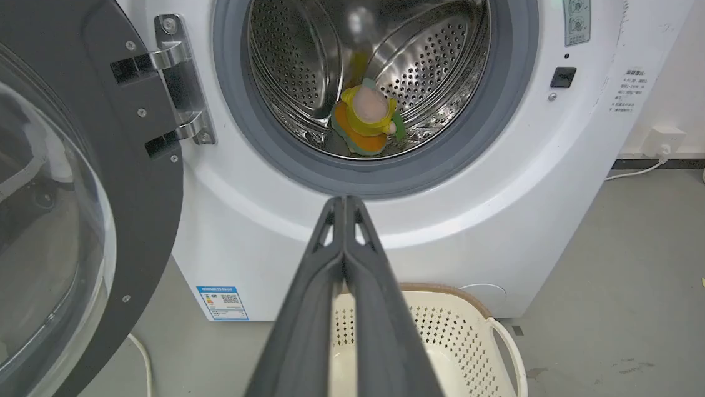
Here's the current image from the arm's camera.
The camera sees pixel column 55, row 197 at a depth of 245 millimetres.
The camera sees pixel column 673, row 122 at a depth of 918 millimetres.
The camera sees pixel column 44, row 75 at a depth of 206 millimetres.
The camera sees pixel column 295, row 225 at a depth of 455 millimetres.
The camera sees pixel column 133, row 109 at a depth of 267 millimetres.
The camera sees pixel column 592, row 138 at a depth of 348 millimetres.
